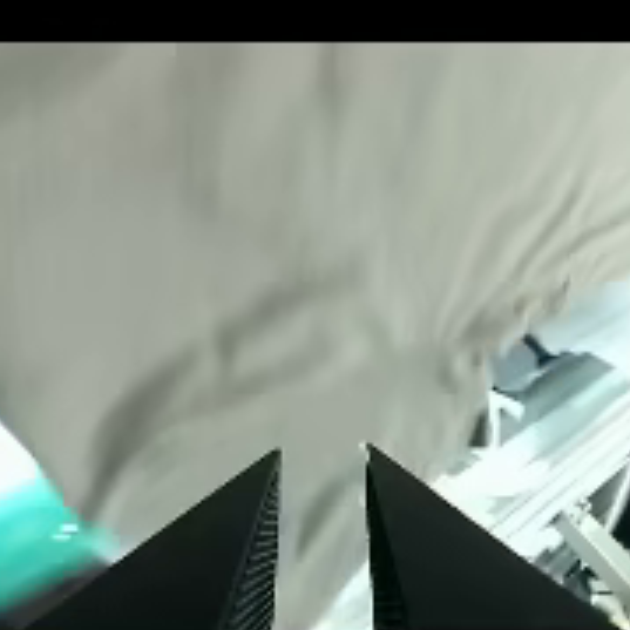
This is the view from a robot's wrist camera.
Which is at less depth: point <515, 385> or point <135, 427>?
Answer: Point <135, 427>.
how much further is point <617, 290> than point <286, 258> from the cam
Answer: Approximately 29.6 centimetres.
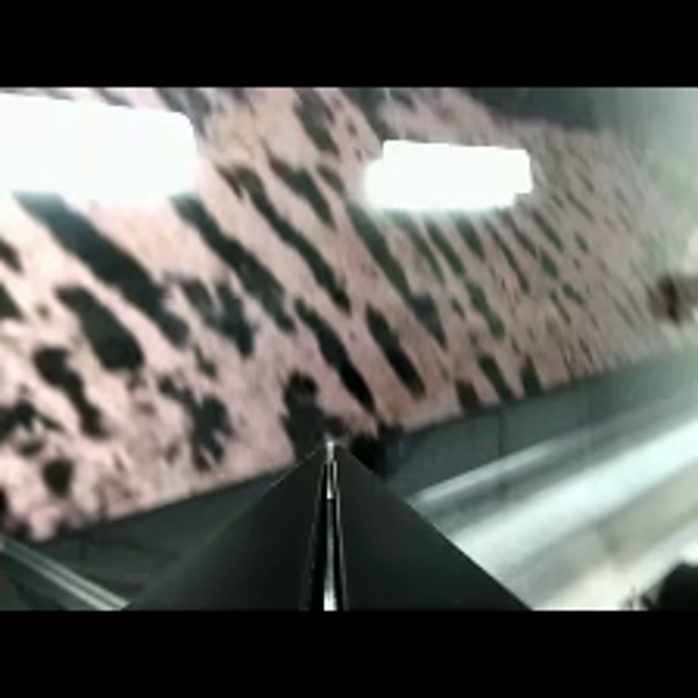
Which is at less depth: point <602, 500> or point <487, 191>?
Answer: Point <487, 191>.
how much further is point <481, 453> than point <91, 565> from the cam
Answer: Approximately 19.0 centimetres.
